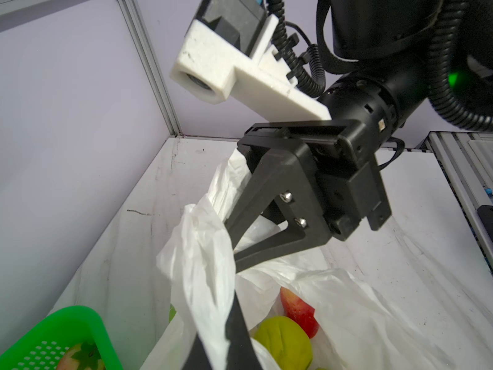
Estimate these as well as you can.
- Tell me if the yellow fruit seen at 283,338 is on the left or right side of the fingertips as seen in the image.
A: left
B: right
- B
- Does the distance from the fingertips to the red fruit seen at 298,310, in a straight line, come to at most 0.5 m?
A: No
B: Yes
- B
